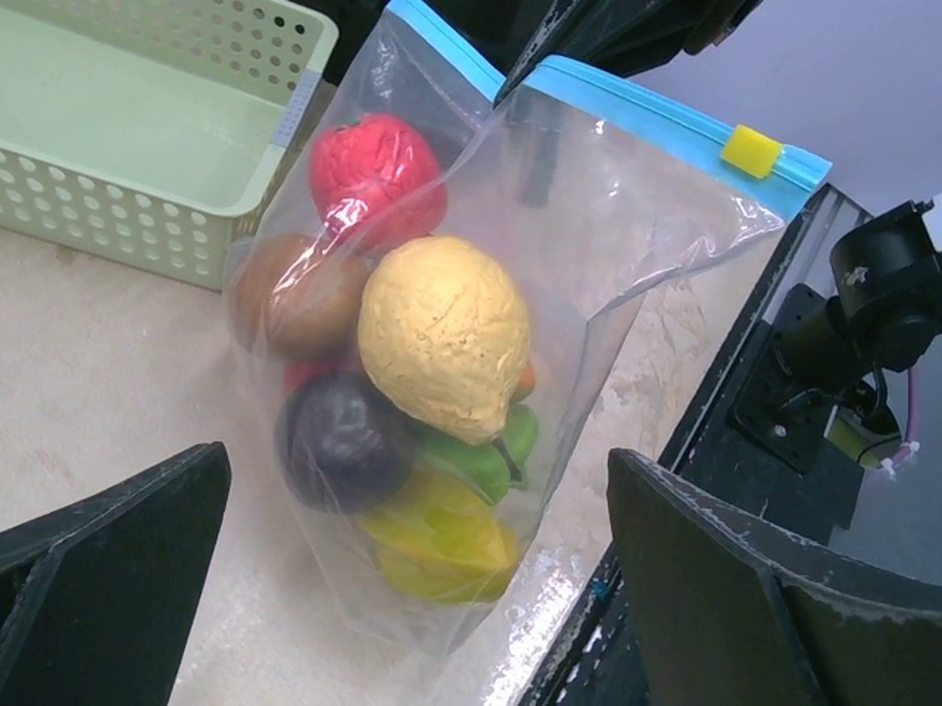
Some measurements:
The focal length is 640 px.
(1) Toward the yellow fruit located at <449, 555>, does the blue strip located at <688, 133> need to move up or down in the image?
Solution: Down
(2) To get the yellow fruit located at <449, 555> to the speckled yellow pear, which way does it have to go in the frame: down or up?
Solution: Up
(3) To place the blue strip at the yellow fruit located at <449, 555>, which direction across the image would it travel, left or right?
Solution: Left
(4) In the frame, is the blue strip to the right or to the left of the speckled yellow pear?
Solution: Right
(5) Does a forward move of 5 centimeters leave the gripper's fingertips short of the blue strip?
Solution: Yes
